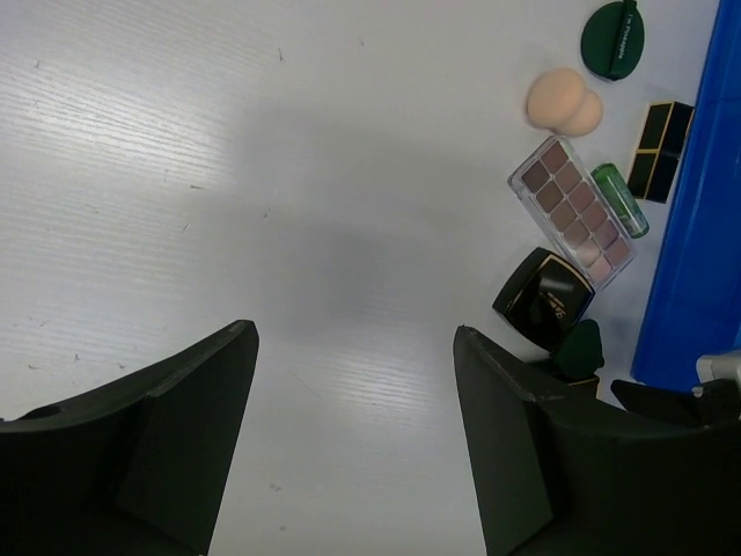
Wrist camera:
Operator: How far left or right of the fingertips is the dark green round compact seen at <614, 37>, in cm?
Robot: right by 17.9
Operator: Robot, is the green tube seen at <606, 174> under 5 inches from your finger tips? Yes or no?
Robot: No.
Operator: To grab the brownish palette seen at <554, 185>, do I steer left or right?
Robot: right
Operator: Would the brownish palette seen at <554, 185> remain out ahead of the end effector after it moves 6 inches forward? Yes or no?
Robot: Yes.
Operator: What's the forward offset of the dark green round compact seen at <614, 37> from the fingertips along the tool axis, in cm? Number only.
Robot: 26.2
